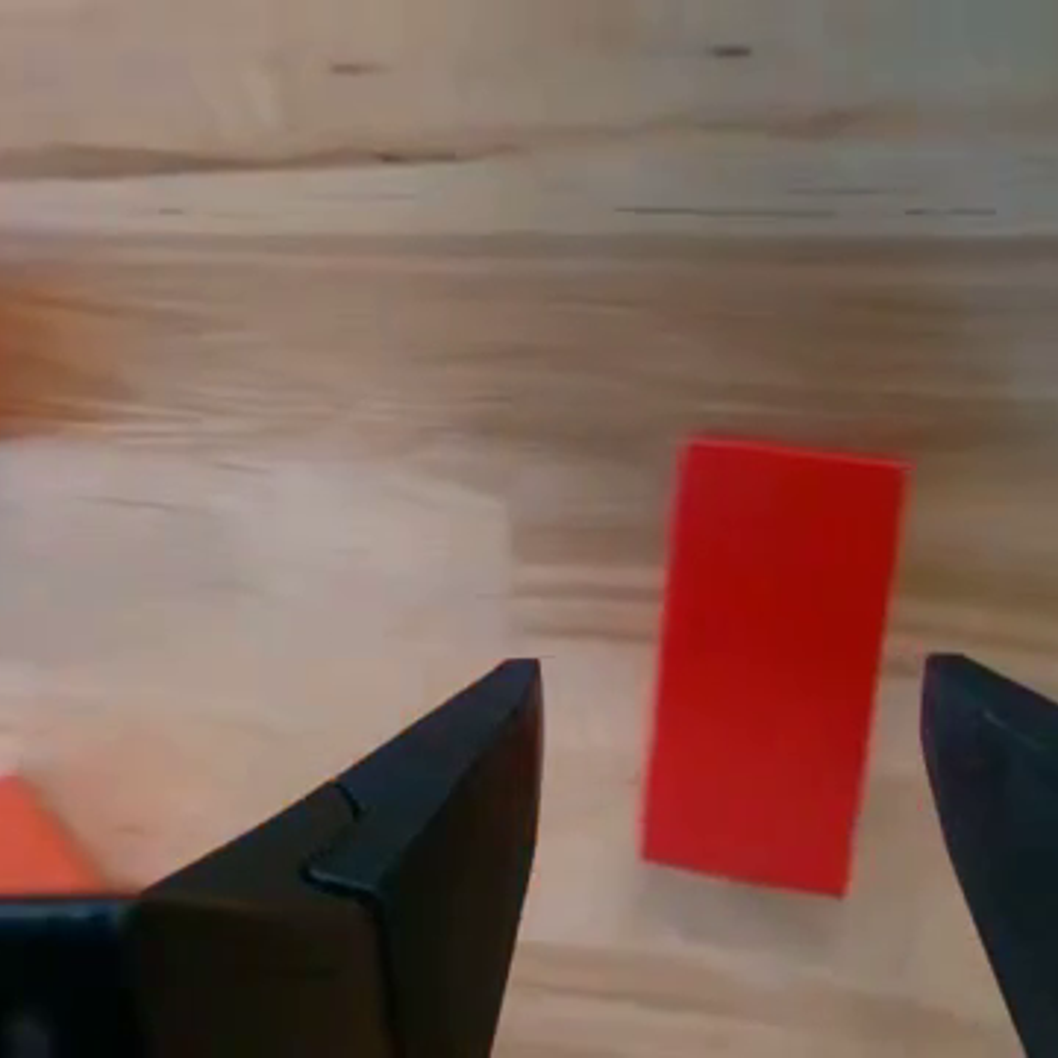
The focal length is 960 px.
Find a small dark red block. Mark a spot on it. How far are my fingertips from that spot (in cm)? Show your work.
Where the fingertips would meet: at (747, 693), depth ≈ 10.9 cm
Small dark red block: at (780, 662), depth ≈ 12.5 cm
Ahead = object depth - fingertip depth = 12.5 - 10.9 = 1.6 cm
Right of the fingertips ≈ 0.6 cm
Down from the fingertips ≈ -0.1 cm
Total distance = √(ahead² + right² + down²) = √(1.6² + 0.6² + (-0.1)²) = 1.7 cm
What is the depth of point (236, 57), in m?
0.146
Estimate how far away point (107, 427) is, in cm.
16.1
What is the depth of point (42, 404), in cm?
16.3
